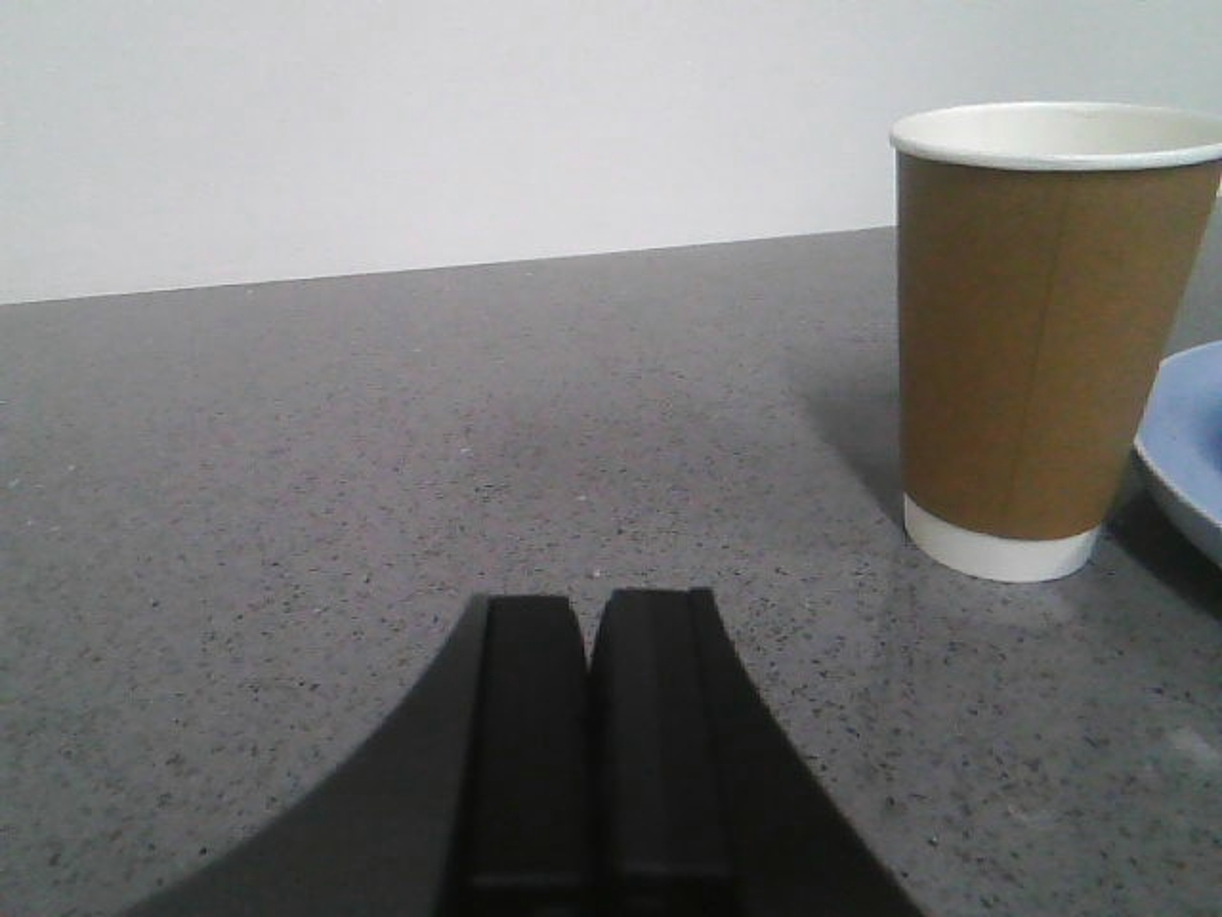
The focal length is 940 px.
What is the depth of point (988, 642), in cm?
27.3
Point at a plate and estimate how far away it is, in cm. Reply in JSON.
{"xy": [1177, 444], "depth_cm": 33.4}
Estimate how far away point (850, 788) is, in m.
0.230
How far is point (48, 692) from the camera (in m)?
0.276
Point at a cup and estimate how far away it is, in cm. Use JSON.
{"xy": [1054, 218], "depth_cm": 23.9}
